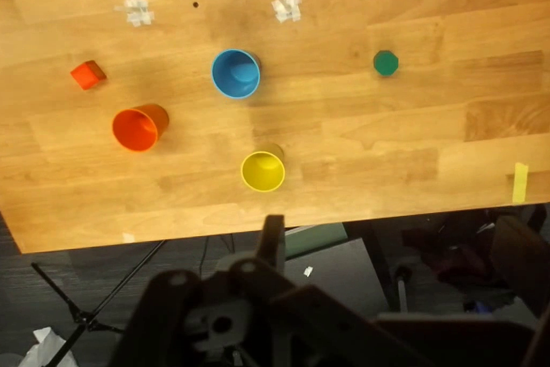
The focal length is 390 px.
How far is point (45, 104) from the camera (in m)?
0.739
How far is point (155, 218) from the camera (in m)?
0.836
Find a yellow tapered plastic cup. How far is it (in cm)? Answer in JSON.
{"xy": [263, 162], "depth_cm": 77.3}
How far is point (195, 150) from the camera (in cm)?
77.1
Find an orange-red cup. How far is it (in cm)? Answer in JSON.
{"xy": [135, 118], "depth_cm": 71.8}
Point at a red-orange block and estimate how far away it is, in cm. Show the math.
Location: (88, 74)
Opposite edges: (77, 82), (98, 67)
Size in the image = √((98 − 77)² + (82 − 67)²) = 26 px
Real size ≈ 4.5 cm
Depth = focal length × real size / size in the image = 390 × 4.5 / 26 = 67.5 cm
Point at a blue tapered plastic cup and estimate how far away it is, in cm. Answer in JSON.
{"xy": [235, 70], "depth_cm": 70.0}
